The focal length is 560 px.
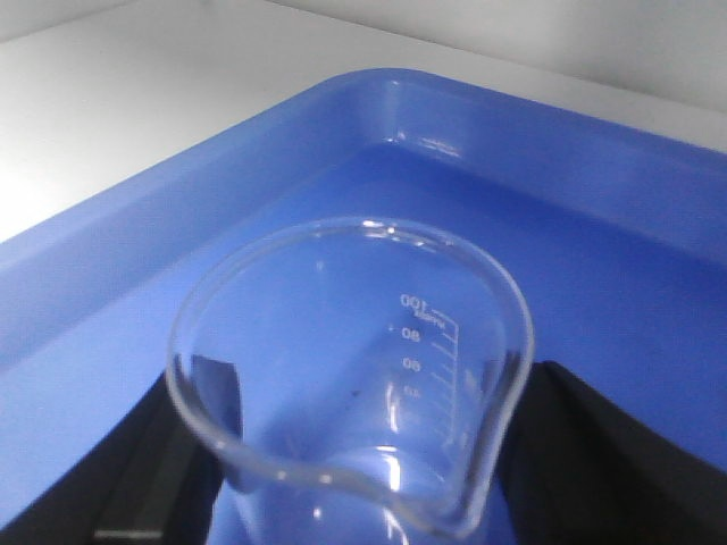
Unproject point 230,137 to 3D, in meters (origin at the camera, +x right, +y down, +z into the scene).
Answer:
(-0.054, -0.048, 0.230)

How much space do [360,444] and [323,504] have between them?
0.86 inches

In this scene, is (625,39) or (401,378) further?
(625,39)

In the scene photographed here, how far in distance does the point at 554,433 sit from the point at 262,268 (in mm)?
70

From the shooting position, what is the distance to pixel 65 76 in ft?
1.344

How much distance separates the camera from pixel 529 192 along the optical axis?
0.838 ft

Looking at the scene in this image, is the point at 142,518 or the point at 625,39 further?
the point at 625,39

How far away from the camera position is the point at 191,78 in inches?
15.40

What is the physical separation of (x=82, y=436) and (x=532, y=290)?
0.530ft

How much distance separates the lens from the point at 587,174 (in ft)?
0.773

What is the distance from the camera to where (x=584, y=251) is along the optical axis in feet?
0.750

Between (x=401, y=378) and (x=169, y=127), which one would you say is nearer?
(x=401, y=378)

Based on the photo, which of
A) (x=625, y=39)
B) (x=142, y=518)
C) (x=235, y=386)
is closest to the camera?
(x=142, y=518)

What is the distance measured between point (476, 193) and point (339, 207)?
0.064m

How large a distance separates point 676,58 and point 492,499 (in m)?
0.263

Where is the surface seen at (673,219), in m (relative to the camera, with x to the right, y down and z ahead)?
(0.122, -0.014, 0.223)

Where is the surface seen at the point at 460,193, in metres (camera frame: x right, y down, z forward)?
(0.045, -0.028, 0.261)

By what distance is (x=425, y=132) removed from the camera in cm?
27.7

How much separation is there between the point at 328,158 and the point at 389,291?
0.145 metres

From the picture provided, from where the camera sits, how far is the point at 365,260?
0.131 meters

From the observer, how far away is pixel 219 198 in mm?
230

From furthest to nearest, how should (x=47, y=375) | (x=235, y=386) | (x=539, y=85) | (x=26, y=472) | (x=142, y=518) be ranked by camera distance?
(x=539, y=85) → (x=47, y=375) → (x=26, y=472) → (x=235, y=386) → (x=142, y=518)

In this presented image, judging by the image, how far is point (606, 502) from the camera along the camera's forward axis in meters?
0.071
